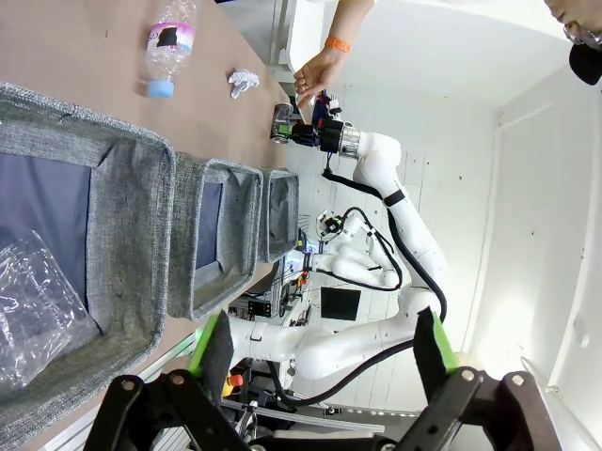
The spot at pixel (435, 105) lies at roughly 362 centimeters from the camera.
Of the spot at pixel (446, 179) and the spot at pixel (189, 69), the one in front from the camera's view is the spot at pixel (189, 69).
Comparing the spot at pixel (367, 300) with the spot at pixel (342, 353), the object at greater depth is the spot at pixel (367, 300).
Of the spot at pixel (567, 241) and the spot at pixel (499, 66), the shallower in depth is the spot at pixel (567, 241).
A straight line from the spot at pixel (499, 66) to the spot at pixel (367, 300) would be 279 centimeters long.
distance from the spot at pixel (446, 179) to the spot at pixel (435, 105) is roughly 89 centimeters
